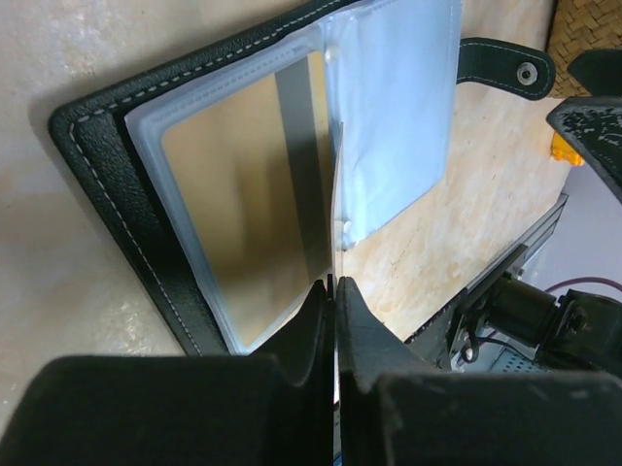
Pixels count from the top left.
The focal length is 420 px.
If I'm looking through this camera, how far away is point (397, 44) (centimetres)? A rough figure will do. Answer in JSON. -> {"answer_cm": 15}
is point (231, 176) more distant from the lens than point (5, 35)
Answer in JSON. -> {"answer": true}
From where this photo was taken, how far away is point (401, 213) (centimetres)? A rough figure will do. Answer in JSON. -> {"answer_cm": 20}
